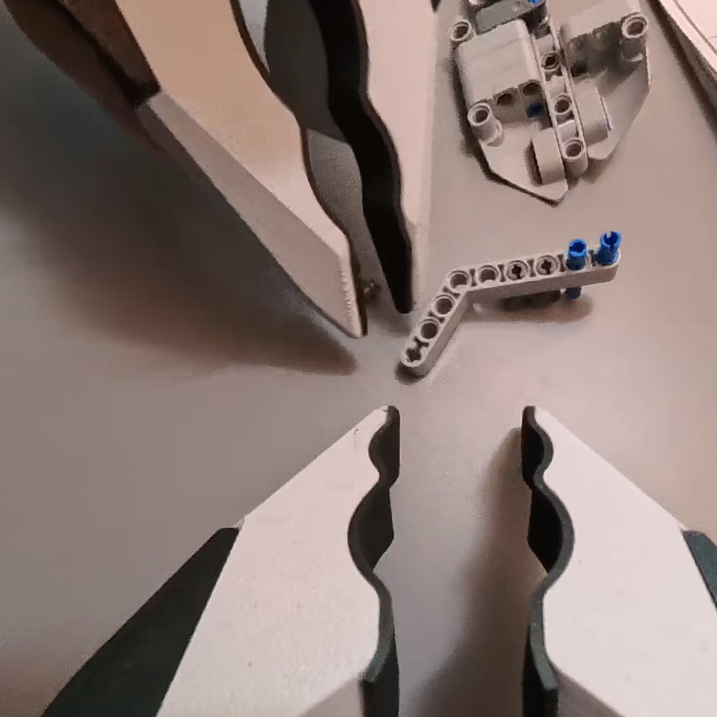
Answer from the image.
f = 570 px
Question: From this vantage point, how far off is the point at 178,636, in centimetres? Number only.
Answer: 7

Question: Depth check: is the point at 390,360 in front of the point at 270,641 from the camera's point of view? (Y/N)
Answer: N.

Question: Estimate the true distance between the point at 270,641 and the point at 390,360. Answer in centimetres. Number only.
Answer: 10

Question: what is distance of the point at 46,400 to the camera
Answer in centimetres. Number only.
Answer: 17

Question: I want to know how far the point at 178,636 is from the point at 46,400. Answer in centimetres. Number only.
Answer: 12

Question: Please tell me the depth of the point at 644,153 as seen from the camera. Answer in centimetres. Number only.
Answer: 19

Question: Work out how far the point at 677,294 is from the point at 644,153. Answer in centimetres. Number only.
Answer: 5

Question: how far away is the point at 677,294 from the camera in this shot
Answer in centimetres. Number only.
Answer: 17

